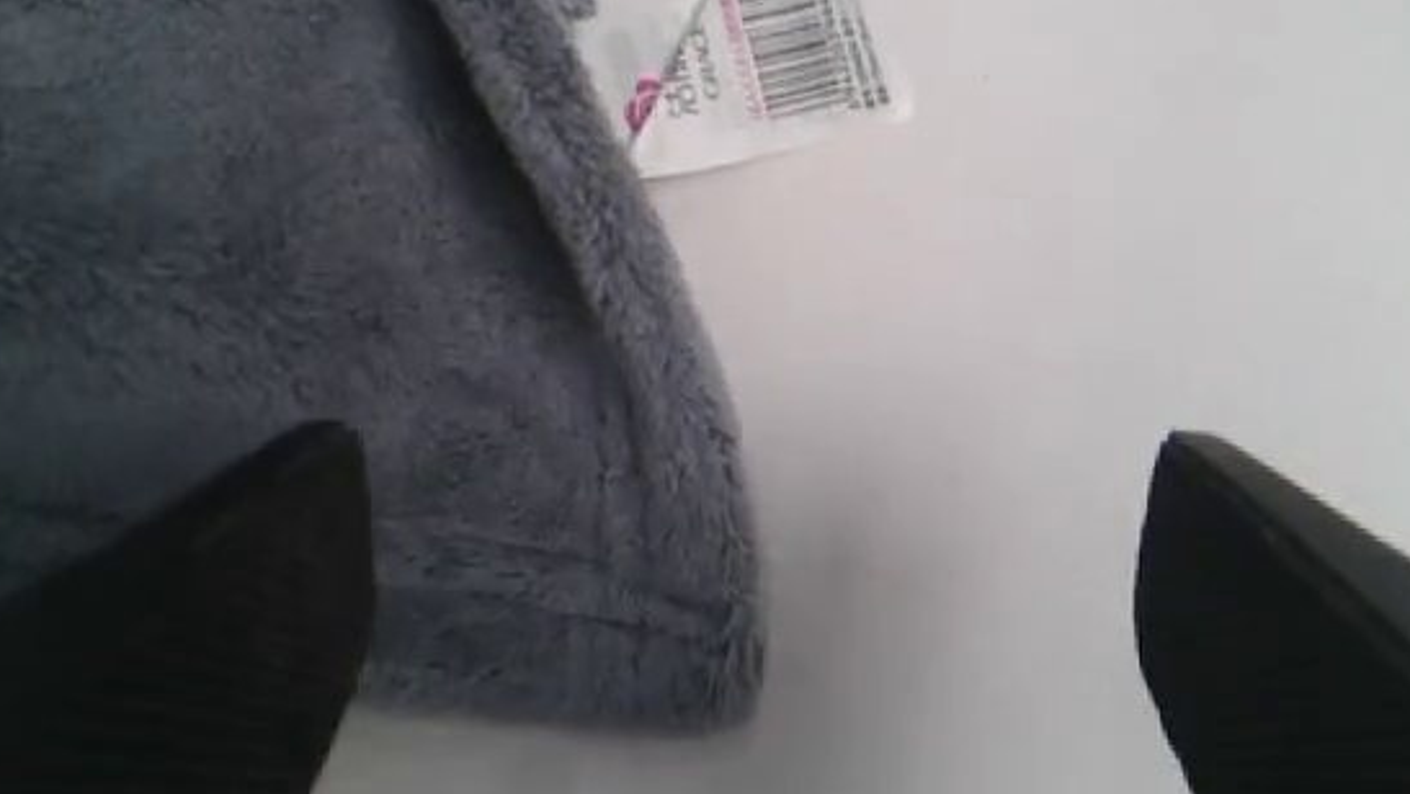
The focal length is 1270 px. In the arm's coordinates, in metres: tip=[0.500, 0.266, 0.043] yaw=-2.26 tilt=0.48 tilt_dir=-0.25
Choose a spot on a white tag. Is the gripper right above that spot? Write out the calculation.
White tag: pixel (751, 68)
Where the gripper would land: (831, 502)
Gap right in the picture: about -0.013 m
Gap up in the picture: about 0.062 m
Picture right, in the arm's axes = (cos(yaw), sin(yaw)) = (cos(-2.26), sin(-2.26)) = (-0.636, -0.772)
Picture up, in the arm's axes = (-sin(yaw), cos(yaw)) = (0.772, -0.636)
Move = gap right * picture right + gap up * picture up = -0.013 * (-0.636, -0.772) + 0.062 * (0.772, -0.636) = (0.056, -0.029) m
New position = tip + move = (0.500, 0.266) + (0.056, -0.029) = (0.556, 0.237) m
Length of the move = sqrt(0.056^2 + (-0.029)^2) = 0.063 m
Lined up (within 0.02 m)? 0.063 >= 0.02, so no
